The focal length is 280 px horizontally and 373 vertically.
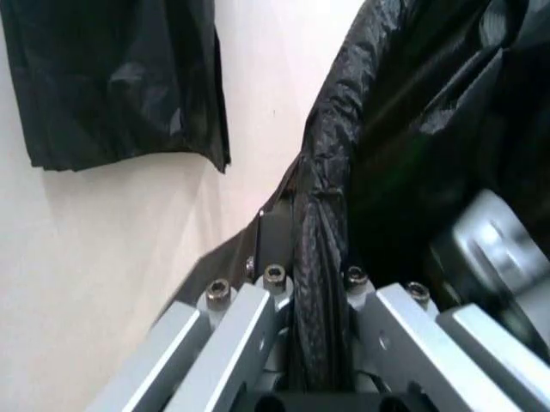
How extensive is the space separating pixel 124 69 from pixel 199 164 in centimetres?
14.6

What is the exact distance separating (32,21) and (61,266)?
9.05 inches

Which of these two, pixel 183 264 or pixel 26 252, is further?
pixel 183 264

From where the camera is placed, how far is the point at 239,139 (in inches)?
18.91

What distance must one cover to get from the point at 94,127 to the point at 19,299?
0.20 meters

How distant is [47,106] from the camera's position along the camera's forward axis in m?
0.32

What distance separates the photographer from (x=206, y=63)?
0.969 ft

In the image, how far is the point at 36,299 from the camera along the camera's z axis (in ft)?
1.22

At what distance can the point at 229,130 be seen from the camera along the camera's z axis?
1.537 feet

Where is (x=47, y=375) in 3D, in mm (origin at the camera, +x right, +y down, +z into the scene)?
(-325, 178, 397)

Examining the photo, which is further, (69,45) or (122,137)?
(122,137)

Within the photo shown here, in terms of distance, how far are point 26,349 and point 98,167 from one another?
21.1cm

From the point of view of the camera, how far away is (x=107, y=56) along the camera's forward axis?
0.35 meters

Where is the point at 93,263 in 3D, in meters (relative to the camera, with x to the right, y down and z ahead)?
(-0.262, 0.058, 0.401)

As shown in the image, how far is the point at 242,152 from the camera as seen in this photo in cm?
48.8

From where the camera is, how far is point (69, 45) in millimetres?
316

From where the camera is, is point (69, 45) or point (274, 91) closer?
point (69, 45)
